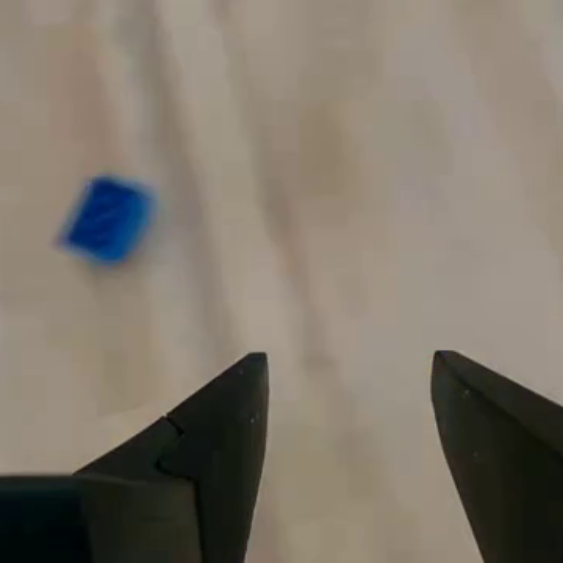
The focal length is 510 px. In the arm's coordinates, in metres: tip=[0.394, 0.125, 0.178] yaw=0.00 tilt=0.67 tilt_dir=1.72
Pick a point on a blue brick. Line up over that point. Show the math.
Blue brick: at (110, 216)
Where the gripper would land: (357, 417)
Error right in the picture ≈ -0.137 m
Error up in the picture ≈ 0.110 m
Picture right, in the arm's axes = (cos(yaw), sin(yaw)) = (cos(0.00), sin(0.00)) = (1.000, 0.000)
Picture up, in the arm's axes = (-sin(yaw), cos(yaw)) = (0.000, 1.000)
Move = error right × picture right + error up × picture up = -0.137 × (1.000, 0.000) + 0.110 × (0.000, 1.000) = (-0.137, 0.110) m
Goal = tip + move = (0.394, 0.125) + (-0.137, 0.110) = (0.257, 0.235) m
Distance to move = √((-0.137)² + 0.110²) = 0.176 m
Lined up to begin with (within 0.02 m)? 0.176 ≥ 0.02, so no
